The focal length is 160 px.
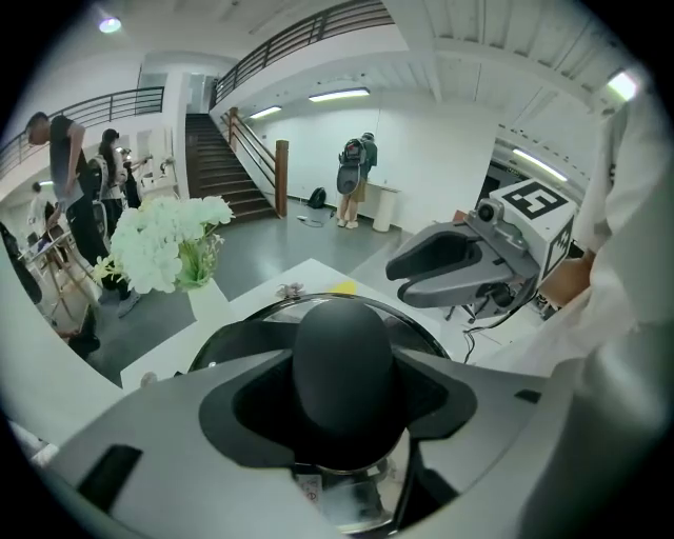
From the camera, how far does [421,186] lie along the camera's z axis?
7.617ft

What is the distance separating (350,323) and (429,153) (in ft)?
10.182

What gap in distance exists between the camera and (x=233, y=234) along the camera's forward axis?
1.925m

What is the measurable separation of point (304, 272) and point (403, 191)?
267.5cm

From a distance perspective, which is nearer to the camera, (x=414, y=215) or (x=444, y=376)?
(x=444, y=376)

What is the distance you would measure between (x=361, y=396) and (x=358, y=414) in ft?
0.033

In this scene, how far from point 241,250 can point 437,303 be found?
1984mm

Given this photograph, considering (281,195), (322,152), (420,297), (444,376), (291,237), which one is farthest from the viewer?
(322,152)

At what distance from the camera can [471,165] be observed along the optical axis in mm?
1767

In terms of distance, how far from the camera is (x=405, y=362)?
0.292 ft

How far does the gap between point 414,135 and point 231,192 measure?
3.220 metres

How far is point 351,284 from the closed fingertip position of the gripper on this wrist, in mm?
431

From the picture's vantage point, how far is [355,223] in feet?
8.569

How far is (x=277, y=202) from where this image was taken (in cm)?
252.3

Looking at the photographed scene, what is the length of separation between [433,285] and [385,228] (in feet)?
9.023

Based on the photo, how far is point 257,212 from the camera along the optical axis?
7.789 ft

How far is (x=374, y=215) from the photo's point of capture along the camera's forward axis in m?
2.974

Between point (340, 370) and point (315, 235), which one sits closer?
point (340, 370)

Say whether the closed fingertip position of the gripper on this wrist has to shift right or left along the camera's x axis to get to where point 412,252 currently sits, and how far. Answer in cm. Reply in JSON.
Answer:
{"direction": "right", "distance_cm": 6.6}

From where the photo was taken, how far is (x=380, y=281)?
1.963 metres

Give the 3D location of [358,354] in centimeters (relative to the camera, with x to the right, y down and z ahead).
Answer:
(1.2, 5.2, 9.5)

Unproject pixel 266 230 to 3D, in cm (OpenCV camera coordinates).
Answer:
(-104.9, -61.7, 215.1)

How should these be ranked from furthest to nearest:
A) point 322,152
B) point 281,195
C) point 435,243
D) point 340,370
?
point 322,152 → point 281,195 → point 435,243 → point 340,370

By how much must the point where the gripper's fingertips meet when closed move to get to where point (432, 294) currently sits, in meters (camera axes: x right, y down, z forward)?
(0.068, -0.036, 0.009)

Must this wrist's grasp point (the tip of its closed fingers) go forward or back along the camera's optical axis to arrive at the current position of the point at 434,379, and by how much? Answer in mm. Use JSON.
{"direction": "back", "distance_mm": 45}

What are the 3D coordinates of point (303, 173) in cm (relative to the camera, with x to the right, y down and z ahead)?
(-85.2, -238.3, 340.5)

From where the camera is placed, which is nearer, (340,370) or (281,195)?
(340,370)
